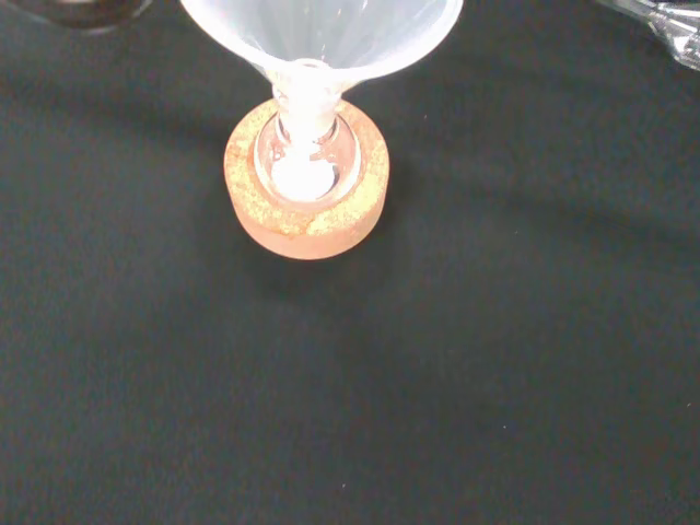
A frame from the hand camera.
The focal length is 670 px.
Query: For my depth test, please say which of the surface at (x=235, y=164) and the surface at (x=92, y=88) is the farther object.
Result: surface at (x=92, y=88)
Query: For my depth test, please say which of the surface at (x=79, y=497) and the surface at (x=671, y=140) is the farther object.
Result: surface at (x=671, y=140)
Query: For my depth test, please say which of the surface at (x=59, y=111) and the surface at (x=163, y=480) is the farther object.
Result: surface at (x=59, y=111)
